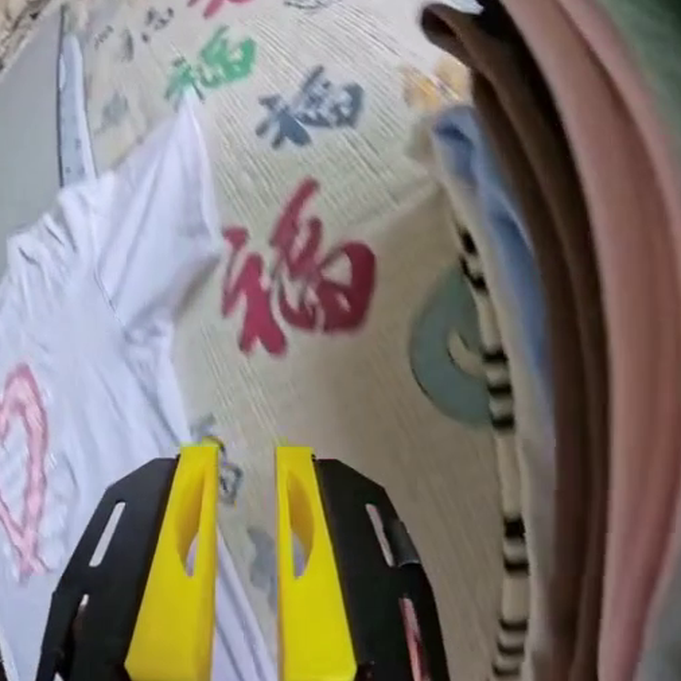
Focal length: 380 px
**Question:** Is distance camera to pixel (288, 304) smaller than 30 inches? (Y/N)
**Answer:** Y

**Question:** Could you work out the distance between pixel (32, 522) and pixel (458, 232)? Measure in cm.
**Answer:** I get 65.8 centimeters.

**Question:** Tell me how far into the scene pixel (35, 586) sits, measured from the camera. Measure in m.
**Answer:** 0.384 meters from the camera.

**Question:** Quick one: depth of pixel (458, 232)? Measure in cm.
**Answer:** Roughly 28.0 centimeters.

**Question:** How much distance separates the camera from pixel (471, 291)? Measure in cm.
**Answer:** 28.0 centimeters or so.

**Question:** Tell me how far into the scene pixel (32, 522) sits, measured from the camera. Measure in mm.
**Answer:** 401 millimeters, roughly.

